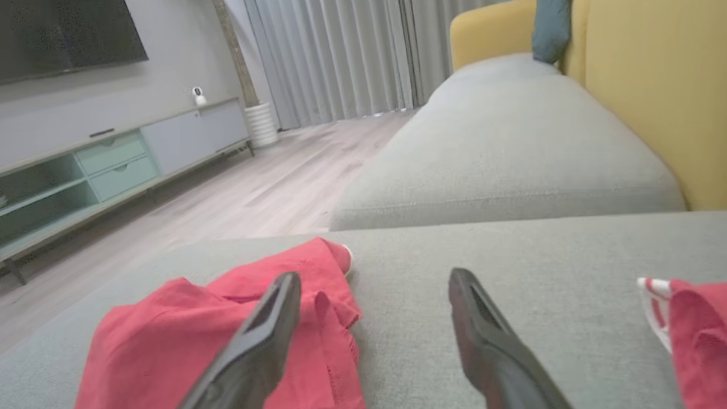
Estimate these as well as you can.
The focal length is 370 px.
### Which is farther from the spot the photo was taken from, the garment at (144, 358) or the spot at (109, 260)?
spot at (109, 260)

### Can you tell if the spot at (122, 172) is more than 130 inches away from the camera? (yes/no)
No

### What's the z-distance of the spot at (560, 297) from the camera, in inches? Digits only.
9.8

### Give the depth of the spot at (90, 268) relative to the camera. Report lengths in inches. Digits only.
65.6

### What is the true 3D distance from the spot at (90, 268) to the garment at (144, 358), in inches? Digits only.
74.1

